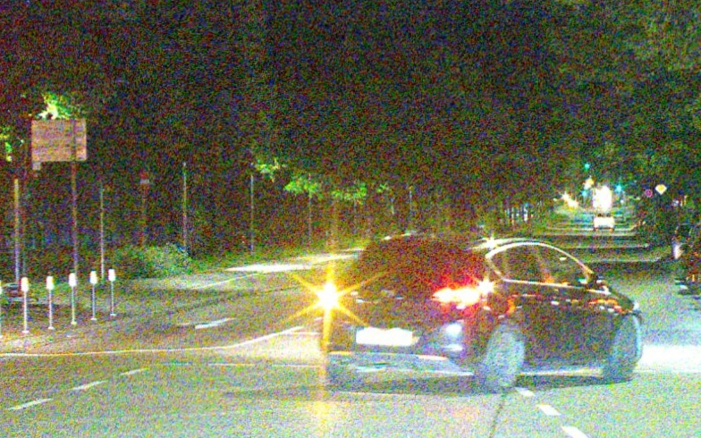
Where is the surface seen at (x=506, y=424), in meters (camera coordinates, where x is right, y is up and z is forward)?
(1.20, -1.57, 23.60)

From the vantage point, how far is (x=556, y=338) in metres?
28.5

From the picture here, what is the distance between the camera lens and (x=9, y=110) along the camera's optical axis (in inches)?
2335

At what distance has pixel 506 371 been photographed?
2766 centimetres

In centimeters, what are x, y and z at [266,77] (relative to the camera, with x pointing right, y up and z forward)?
(-192, 323, 7053)

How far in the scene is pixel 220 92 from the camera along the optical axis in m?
69.7

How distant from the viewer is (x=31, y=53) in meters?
60.0

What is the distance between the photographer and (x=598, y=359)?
29.0 meters

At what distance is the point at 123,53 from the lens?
67754mm

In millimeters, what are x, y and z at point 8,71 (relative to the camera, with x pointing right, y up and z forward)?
(-6504, 2800, 58796)

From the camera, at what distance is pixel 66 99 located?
60.4 m

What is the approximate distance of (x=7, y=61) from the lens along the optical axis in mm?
58785
